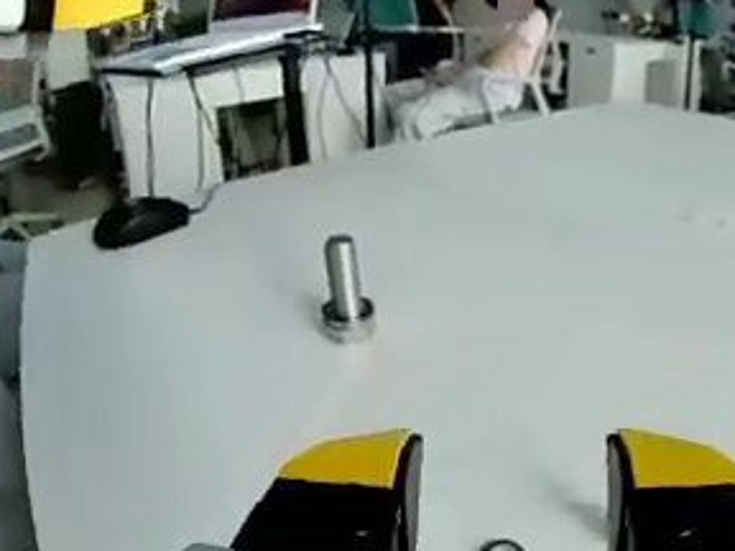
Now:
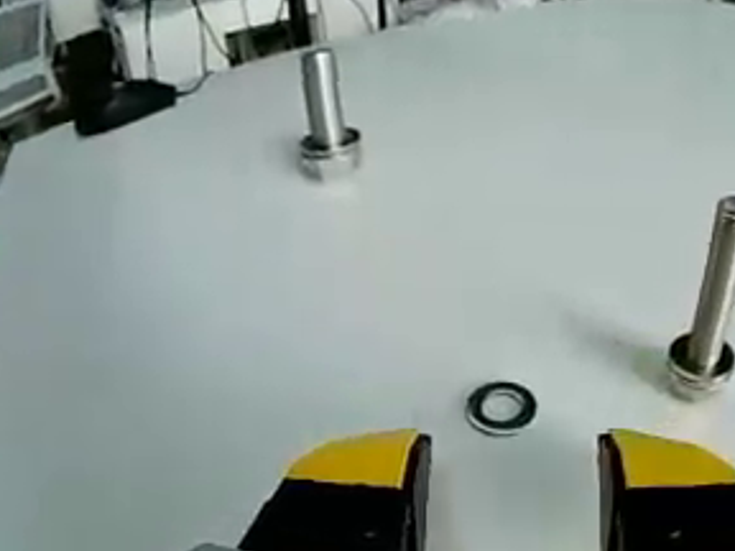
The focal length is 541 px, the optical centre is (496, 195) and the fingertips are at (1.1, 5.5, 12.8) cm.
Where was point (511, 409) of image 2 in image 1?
out of view
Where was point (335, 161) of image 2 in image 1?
[354, 331]
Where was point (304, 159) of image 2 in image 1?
[326, 325]
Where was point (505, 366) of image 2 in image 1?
[505, 522]
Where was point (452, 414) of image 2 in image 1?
out of view
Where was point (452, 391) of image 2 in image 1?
[465, 543]
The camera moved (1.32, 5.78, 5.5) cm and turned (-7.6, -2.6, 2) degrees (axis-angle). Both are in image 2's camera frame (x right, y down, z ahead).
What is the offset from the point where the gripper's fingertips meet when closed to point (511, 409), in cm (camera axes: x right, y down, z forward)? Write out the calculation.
Same point in image 1: out of view, so can't triangulate
Estimated depth: about 13.6 cm
Right of the camera: about 0.4 cm
Down from the camera: about 5.7 cm
Offset = (right, down, depth) - fingertips = (0.4, 5.7, 13.6) - (1.1, 5.5, 12.8) = (-0.7, 0.2, 0.8) cm
Between the fingers? maybe
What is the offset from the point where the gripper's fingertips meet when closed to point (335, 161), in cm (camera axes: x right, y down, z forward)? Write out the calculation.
Same point in image 1: (354, 331)
Lens distortion: too large to triangulate
Estimated depth: about 26.7 cm
Right of the camera: about -8.2 cm
Down from the camera: about -1.7 cm
Offset = (right, down, depth) - fingertips = (-8.2, -1.7, 26.7) - (1.1, 5.5, 12.8) = (-9.3, -7.2, 13.9) cm
Between the fingers? no
